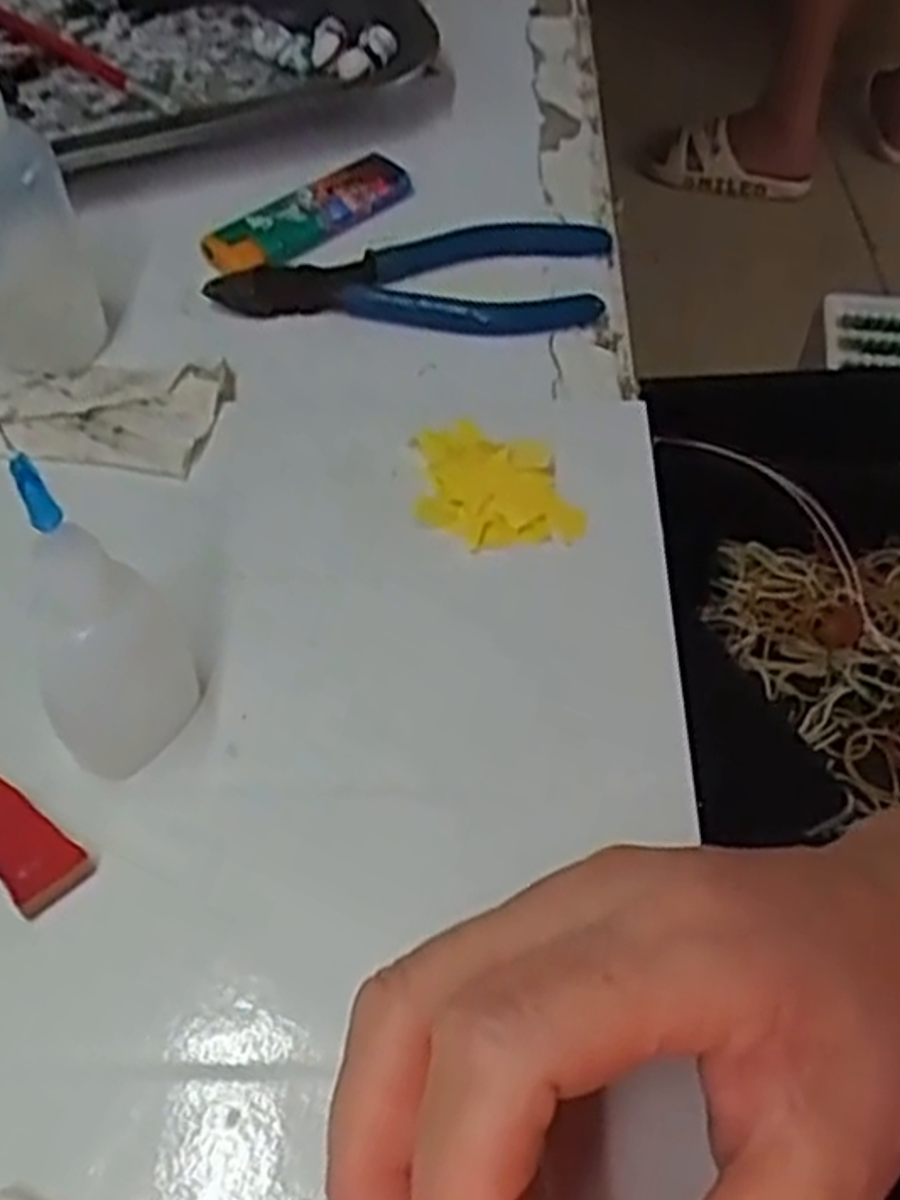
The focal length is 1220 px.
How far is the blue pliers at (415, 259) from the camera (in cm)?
41.2
